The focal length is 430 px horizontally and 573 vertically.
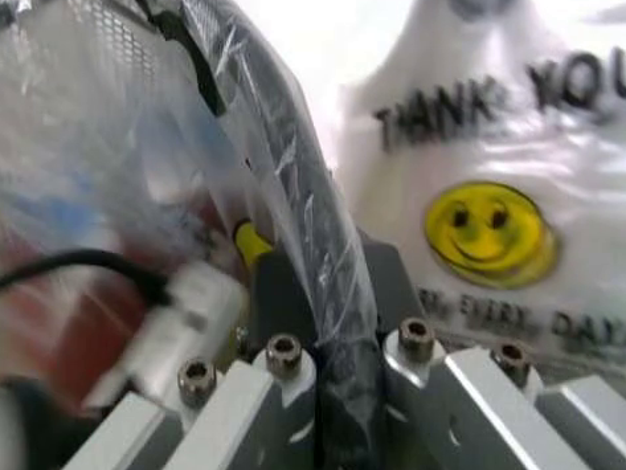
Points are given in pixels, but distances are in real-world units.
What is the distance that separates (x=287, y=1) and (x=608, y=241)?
352 mm

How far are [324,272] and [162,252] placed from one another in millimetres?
103

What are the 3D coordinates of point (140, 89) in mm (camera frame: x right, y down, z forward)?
(-60, -38, 145)

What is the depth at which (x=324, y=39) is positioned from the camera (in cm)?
47.3

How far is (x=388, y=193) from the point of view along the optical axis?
0.42m

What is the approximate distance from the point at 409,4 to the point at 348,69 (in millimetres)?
66

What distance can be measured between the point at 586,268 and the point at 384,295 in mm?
292

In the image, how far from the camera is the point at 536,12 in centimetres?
35.6

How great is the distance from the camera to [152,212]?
0.566 feet

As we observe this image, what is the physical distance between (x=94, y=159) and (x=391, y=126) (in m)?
0.28

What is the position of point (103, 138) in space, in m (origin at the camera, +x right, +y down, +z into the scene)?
(-0.081, -0.028, 0.159)

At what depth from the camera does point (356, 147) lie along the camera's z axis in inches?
14.95

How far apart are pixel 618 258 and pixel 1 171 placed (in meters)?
0.38

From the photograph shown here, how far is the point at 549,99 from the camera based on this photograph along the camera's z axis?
1.144 feet

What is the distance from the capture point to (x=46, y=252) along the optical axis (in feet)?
0.58

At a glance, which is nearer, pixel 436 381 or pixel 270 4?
pixel 436 381

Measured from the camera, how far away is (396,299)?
112 mm

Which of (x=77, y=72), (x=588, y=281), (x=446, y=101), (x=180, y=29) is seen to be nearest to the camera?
(x=180, y=29)

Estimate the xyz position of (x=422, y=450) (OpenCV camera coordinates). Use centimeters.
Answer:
(2.4, 3.5, 9.6)

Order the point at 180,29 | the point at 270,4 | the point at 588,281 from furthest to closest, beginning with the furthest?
1. the point at 270,4
2. the point at 588,281
3. the point at 180,29

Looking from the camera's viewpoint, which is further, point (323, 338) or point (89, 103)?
point (89, 103)

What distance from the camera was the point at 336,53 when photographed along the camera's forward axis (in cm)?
46.8
